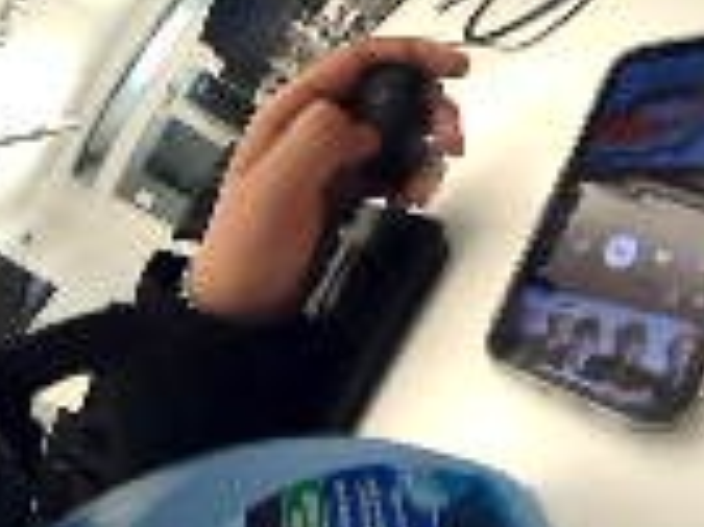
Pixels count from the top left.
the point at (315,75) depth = 20 centimeters
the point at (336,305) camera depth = 23 centimeters
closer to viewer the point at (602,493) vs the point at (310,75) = The point at (602,493)
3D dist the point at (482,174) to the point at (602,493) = 16 centimeters
